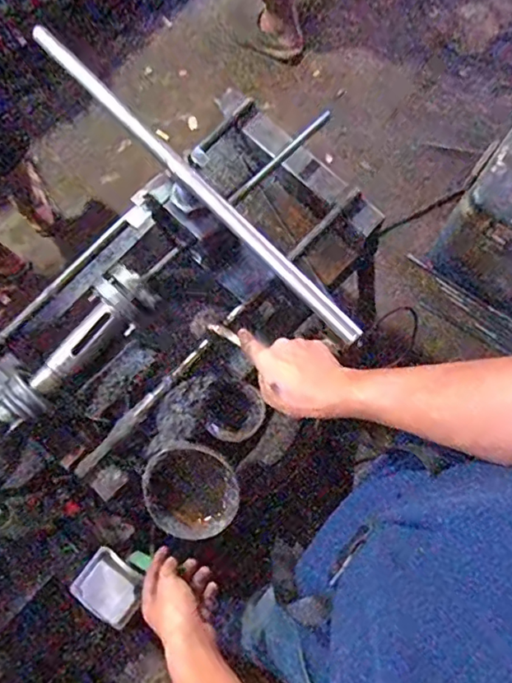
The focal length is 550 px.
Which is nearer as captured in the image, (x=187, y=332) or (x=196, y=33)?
(x=187, y=332)

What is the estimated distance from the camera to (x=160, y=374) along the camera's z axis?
696 millimetres

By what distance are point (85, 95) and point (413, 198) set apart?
37.50 inches

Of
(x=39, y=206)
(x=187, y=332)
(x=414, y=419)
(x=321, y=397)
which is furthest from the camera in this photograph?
(x=39, y=206)

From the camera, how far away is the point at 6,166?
144.7cm

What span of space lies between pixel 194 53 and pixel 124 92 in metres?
0.24

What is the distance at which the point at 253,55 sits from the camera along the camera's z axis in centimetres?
158.8

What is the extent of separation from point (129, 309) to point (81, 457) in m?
0.20

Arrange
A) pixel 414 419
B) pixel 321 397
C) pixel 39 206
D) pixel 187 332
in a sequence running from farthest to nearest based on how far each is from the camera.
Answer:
1. pixel 39 206
2. pixel 187 332
3. pixel 321 397
4. pixel 414 419

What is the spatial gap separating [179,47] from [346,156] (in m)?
0.59

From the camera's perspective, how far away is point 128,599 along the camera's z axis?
0.69m

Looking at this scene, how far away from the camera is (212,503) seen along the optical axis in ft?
2.33

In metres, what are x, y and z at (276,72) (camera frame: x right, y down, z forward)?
(0.059, -0.784, 1.596)

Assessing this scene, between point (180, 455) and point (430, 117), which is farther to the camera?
point (430, 117)

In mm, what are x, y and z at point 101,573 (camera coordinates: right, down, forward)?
(-197, 297, 700)

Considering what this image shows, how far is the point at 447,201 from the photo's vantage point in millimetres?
1505

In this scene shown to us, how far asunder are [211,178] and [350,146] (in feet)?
2.76

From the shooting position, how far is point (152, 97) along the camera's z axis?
5.251ft

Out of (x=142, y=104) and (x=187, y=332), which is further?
(x=142, y=104)

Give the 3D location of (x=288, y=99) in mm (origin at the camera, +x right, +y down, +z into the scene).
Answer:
(95, -712, 1608)

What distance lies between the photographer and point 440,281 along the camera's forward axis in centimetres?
139.2

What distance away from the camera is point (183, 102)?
1619 millimetres

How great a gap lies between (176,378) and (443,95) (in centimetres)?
128.6
